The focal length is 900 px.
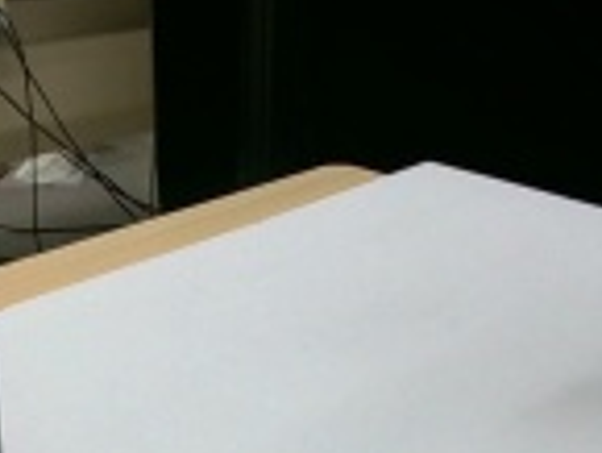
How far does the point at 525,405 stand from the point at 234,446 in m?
0.130

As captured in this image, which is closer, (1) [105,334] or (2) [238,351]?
(2) [238,351]

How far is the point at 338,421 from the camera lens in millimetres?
406

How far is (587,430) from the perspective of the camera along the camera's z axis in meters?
0.368

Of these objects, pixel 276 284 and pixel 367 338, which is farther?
pixel 276 284

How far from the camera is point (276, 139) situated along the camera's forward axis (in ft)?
5.190

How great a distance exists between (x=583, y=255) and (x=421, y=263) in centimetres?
9.1

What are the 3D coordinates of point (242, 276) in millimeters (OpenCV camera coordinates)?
(-38, 33, 578)

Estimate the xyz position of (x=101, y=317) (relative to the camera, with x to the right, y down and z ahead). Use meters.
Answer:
(-0.125, 0.058, 0.558)

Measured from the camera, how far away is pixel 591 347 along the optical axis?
0.424 meters

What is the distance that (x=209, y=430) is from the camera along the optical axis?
41.7 cm

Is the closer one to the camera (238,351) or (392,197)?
(238,351)

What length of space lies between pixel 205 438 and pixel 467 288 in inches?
6.99

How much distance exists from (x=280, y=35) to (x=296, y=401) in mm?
1169

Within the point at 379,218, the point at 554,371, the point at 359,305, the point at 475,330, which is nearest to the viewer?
the point at 554,371

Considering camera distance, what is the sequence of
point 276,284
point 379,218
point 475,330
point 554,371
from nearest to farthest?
point 554,371, point 475,330, point 276,284, point 379,218

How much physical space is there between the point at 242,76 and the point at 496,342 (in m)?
1.240

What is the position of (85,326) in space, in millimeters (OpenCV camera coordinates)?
(-135, 62, 554)

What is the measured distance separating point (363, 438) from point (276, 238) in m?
0.258

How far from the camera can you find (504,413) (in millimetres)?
388

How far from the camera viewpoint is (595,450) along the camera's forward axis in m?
0.354

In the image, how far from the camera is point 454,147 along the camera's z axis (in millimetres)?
1465

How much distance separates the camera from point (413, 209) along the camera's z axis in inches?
24.80
